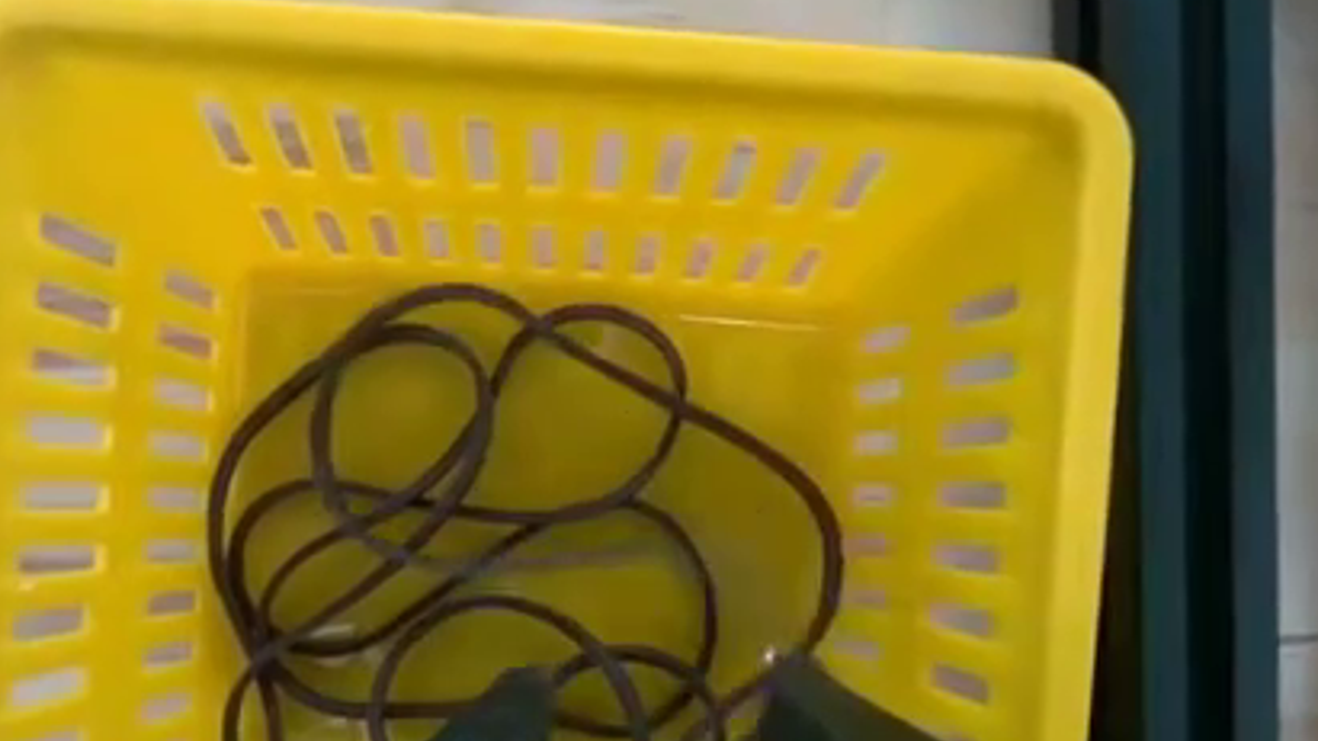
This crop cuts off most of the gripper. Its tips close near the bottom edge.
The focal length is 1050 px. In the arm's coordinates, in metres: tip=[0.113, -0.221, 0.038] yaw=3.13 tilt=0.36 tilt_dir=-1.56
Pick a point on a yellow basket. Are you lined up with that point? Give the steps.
Yellow basket: pixel (40, 431)
Spot straight below the gripper: (647, 653)
Gap right in the picture ≈ -0.069 m
Gap up in the picture ≈ 0.028 m
Picture right, in the arm's axes = (cos(yaw), sin(yaw)) = (cos(3.13), sin(3.13)) = (-1.000, 0.012)
Picture up, in the arm's axes = (-sin(yaw), cos(yaw)) = (-0.012, -1.000)
Move = gap right × picture right + gap up × picture up = -0.069 × (-1.000, 0.012) + 0.028 × (-0.012, -1.000) = (0.069, -0.029) m
Target = tip + move = (0.113, -0.221) + (0.069, -0.029) = (0.182, -0.250) m
Distance to move = √(0.069² + (-0.029)²) = 0.075 m
Lined up (within 0.02 m)? 0.075 ≥ 0.02, so no
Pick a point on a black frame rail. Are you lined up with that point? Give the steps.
Black frame rail: pixel (1178, 431)
Spot straight below the gripper: (647, 653)
Gap right in the picture ≈ 0.071 m
Gap up in the picture ≈ 0.032 m
Picture right, in the arm's axes = (cos(yaw), sin(yaw)) = (cos(3.13), sin(3.13)) = (-1.000, 0.012)
Picture up, in the arm's axes = (-sin(yaw), cos(yaw)) = (-0.012, -1.000)
Move = gap right × picture right + gap up × picture up = 0.071 × (-1.000, 0.012) + 0.032 × (-0.012, -1.000) = (-0.071, -0.031) m
Target = tip + move = (0.113, -0.221) + (-0.071, -0.031) = (0.042, -0.252) m
Distance to move = √((-0.071)² + (-0.031)²) = 0.077 m
Lined up (within 0.02 m)? 0.077 ≥ 0.02, so no
